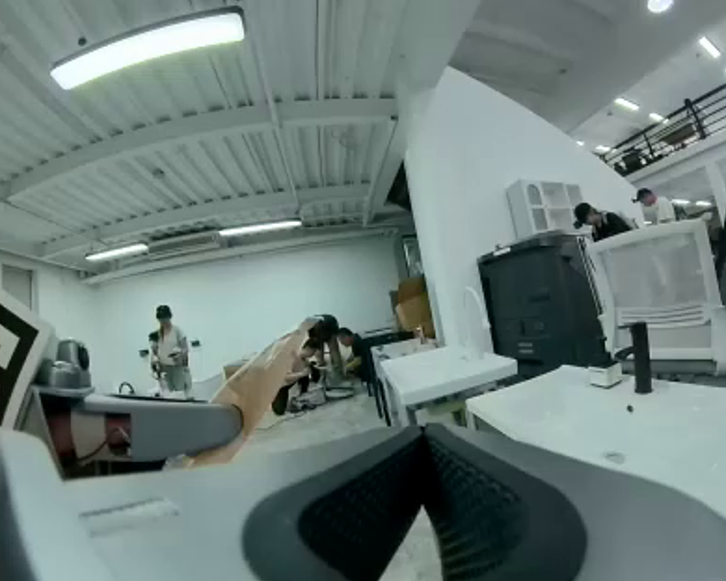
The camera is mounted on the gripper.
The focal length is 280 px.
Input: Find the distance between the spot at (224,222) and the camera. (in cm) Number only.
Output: 445.0
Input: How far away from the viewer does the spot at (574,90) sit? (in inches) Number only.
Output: 162.7
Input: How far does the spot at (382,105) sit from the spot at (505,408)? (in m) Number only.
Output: 2.464
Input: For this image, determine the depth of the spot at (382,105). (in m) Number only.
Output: 2.169
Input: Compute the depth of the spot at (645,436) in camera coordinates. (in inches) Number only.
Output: 12.0
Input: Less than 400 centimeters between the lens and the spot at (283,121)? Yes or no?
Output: Yes.
